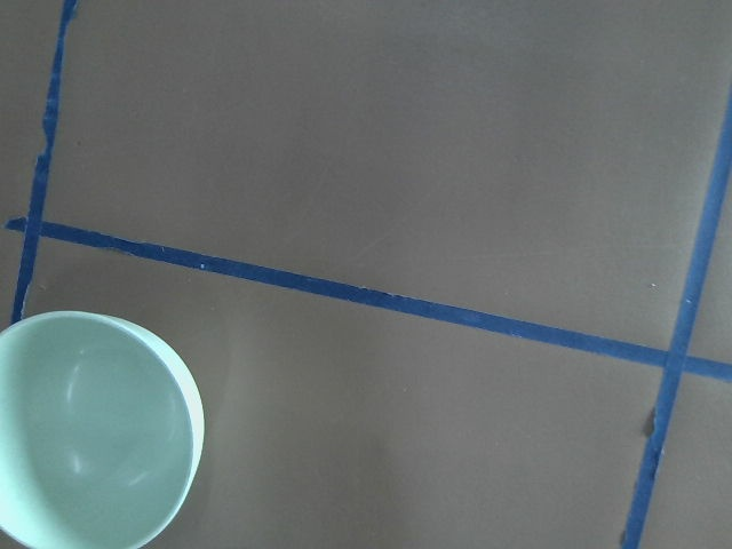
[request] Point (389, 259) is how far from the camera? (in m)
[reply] 0.319 meters.
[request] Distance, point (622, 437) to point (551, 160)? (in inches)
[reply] 6.6 inches.
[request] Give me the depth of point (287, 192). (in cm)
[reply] 32.2 centimeters.
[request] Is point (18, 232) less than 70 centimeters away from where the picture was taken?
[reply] Yes.
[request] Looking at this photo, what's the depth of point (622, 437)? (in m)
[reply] 0.313 meters.
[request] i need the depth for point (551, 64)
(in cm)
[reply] 30.6 centimeters.
